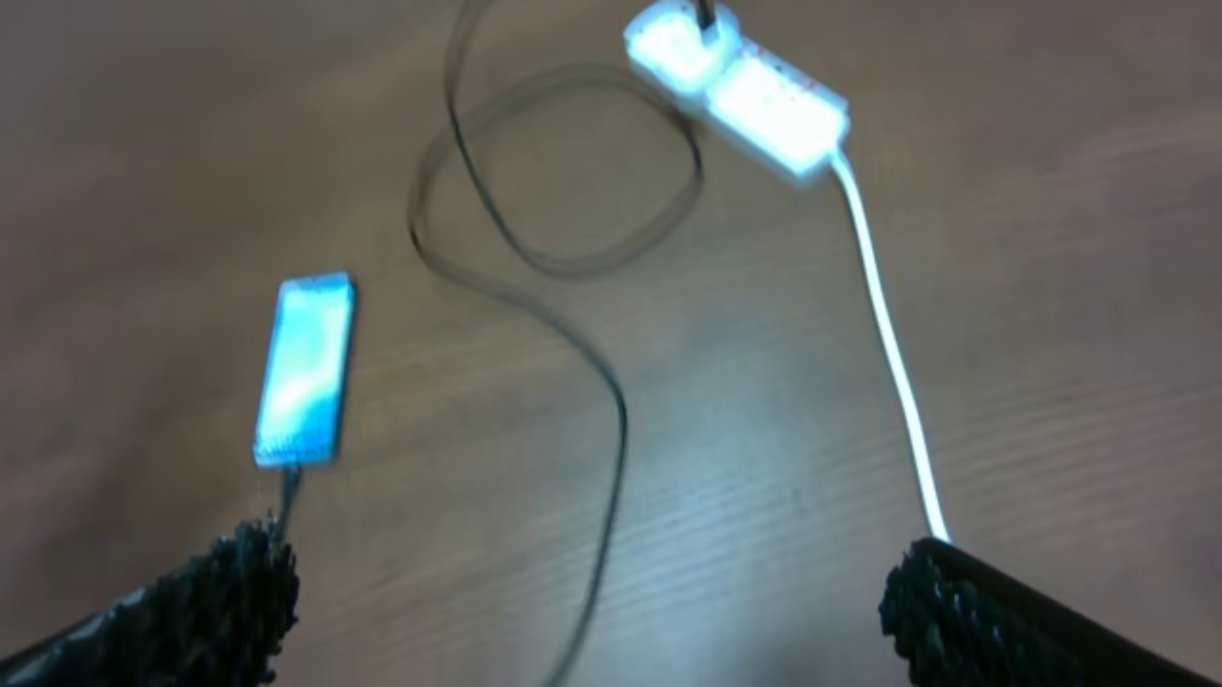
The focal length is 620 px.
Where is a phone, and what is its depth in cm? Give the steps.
Location: (312, 333)
Edge pixels: (293, 464), (316, 277)
Apparent size = √((316 − 293)² + (464 − 277)²) = 188 px
Physical size ≈ 16.6 cm
Depth = focal length × physical size ÷ apparent size = 620 × 16.6 ÷ 188 = 54.7 cm
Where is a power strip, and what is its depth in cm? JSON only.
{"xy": [778, 113], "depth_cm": 47.3}
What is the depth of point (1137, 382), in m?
0.37
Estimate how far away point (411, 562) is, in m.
0.44
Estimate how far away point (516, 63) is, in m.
0.60
